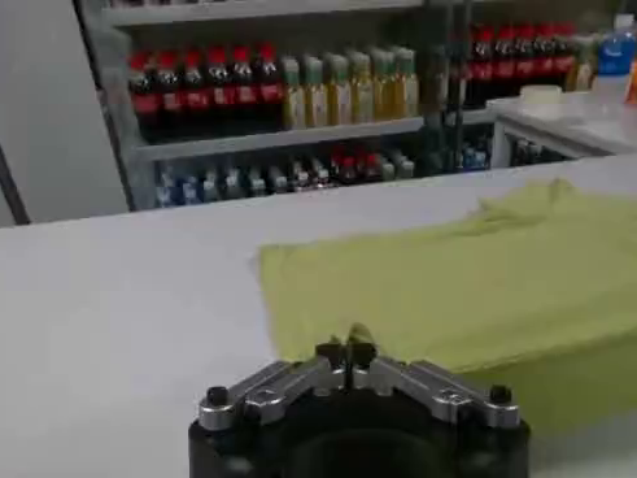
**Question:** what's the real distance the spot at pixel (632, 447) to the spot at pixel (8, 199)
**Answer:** 221 cm

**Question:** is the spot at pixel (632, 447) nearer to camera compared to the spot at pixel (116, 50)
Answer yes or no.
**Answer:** yes

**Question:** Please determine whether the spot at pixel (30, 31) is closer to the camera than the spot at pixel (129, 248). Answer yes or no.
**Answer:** no

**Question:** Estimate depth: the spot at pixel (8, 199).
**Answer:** 183 cm

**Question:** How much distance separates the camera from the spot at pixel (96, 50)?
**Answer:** 108 cm

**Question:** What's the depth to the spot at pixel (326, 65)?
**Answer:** 132 cm

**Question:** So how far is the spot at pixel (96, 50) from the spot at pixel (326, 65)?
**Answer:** 64 cm

